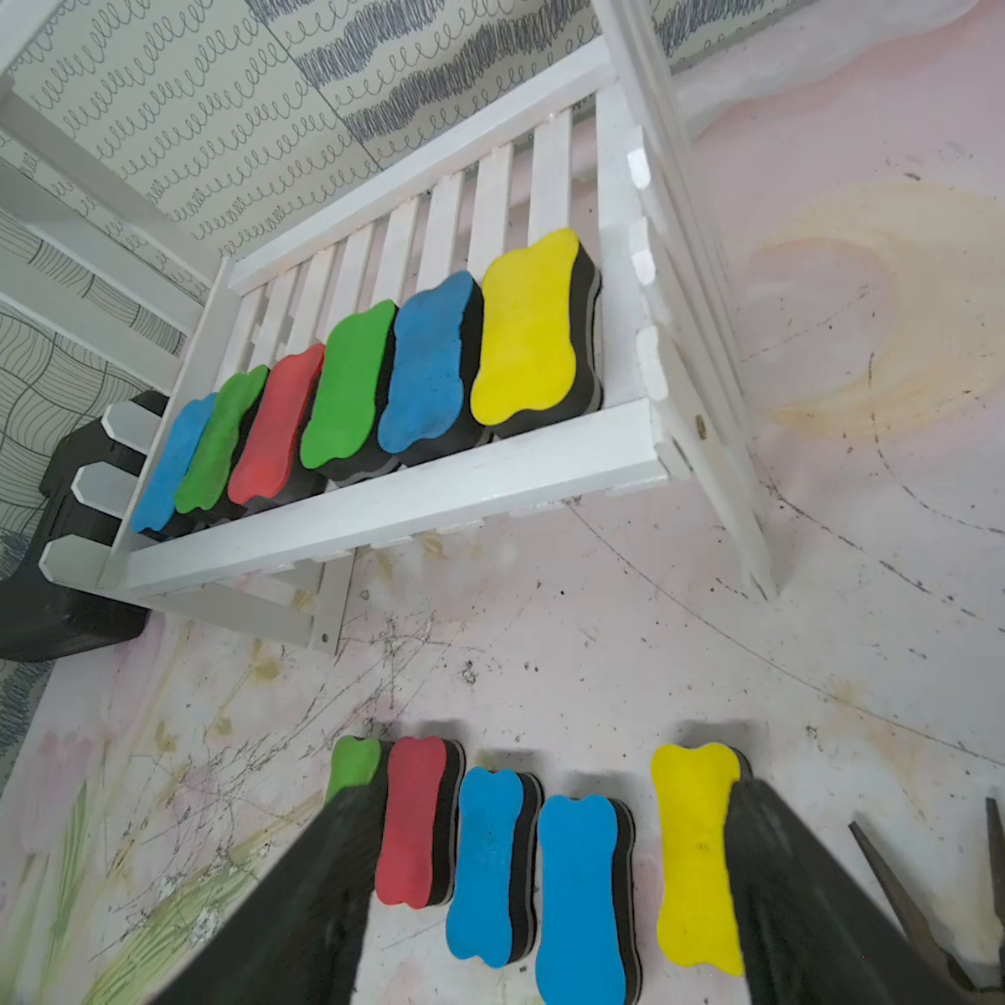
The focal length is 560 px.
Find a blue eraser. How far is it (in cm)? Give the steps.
Position in the image: (488, 915)
Endpoints: (457, 864), (533, 872)
Span in the image = sqrt((533 - 457)^2 + (872 - 864)^2) = 76 px
Real span: about 3.6 cm
Distance from the camera = focal length * real span / span in the image = 560 * 3.6 / 76 = 26.5 cm
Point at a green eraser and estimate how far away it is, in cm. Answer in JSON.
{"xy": [354, 762], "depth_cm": 31.5}
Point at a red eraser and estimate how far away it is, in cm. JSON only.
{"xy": [427, 762], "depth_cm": 29.4}
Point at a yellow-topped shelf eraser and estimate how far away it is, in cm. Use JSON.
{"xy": [695, 776], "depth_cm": 22.8}
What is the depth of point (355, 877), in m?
0.09
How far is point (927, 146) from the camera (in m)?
0.31
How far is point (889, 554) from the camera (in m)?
0.24
